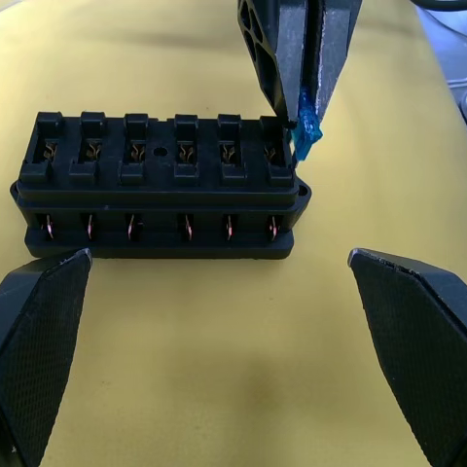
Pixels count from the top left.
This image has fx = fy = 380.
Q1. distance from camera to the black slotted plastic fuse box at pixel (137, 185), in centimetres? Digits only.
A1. 12

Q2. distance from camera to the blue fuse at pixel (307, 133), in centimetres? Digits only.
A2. 11

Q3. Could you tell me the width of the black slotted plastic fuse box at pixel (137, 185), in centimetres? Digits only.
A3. 5

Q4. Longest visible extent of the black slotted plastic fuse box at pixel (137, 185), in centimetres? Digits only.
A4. 10

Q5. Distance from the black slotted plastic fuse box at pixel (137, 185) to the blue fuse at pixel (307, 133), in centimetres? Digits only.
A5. 5

